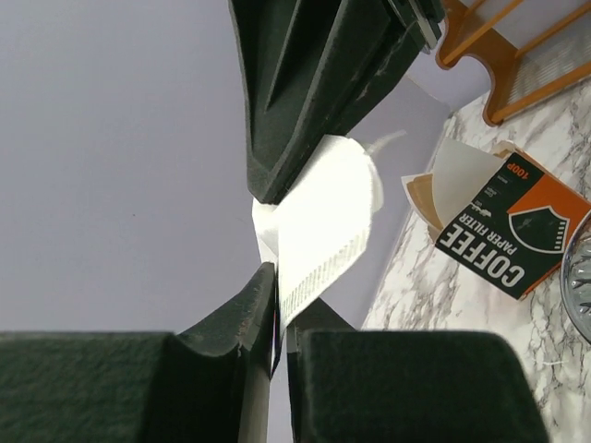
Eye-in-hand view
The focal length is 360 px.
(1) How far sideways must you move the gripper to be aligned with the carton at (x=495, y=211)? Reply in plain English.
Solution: Just about 227 mm right.
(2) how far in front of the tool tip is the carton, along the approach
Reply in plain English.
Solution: 189 mm ahead.
